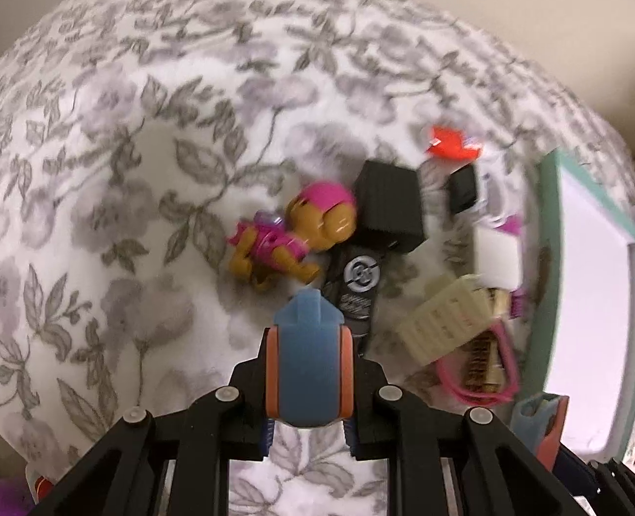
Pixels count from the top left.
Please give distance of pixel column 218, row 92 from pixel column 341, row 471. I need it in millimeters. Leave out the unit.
294
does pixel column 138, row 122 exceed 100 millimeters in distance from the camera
yes
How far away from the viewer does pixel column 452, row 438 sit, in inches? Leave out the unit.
2.5
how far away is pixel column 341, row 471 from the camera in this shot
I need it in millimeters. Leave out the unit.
151
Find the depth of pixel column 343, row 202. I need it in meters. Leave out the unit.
0.162
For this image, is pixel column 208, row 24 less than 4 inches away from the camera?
no
